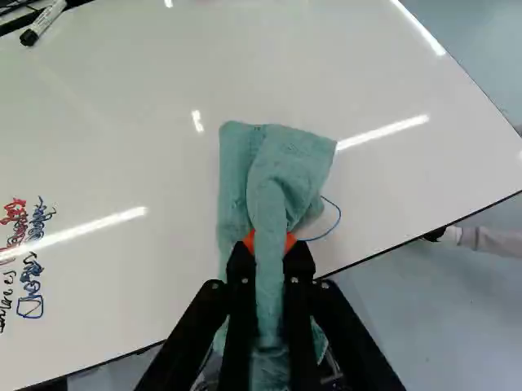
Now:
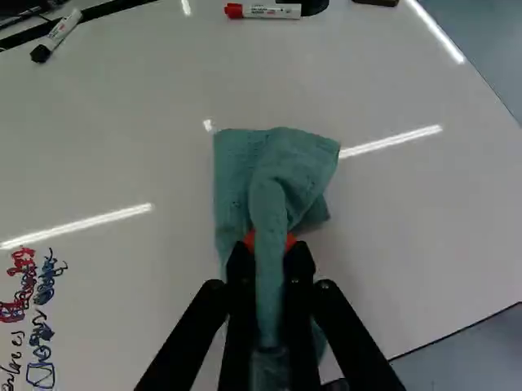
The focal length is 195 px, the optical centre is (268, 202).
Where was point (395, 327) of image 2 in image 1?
[351, 239]
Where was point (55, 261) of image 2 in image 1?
[44, 207]
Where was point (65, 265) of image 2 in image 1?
[54, 210]
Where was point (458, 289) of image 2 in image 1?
[408, 206]
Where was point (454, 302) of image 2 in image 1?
[404, 217]
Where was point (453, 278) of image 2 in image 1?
[402, 197]
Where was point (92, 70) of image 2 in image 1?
[76, 48]
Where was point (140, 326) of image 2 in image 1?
[123, 254]
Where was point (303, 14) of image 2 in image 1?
out of view
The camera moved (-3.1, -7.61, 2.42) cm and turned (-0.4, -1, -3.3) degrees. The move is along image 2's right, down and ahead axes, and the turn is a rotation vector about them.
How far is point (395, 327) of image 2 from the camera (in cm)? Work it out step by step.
Match in image 1: (351, 239)
Lens distortion: small
Without the rotation = (351, 239) rotated by (0.4, 1, 3.3) degrees = (353, 243)
Shift in y = 243 - 327 = -84 px
Pixels from centre = 243 - 202 = 41 px
Depth = (focal length · move down - pixels from centre · move ahead) / shift = (195 · (-7.61) - 41 · 2.42) / (-84) = (-1483.95 - 99.22) / (-84) = -1583.17 / (-84) = 18.8 cm
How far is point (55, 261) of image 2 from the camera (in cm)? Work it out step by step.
Match in image 1: (44, 207)
Lens distortion: too large to triangulate
Estimated depth ≈ 21.0 cm
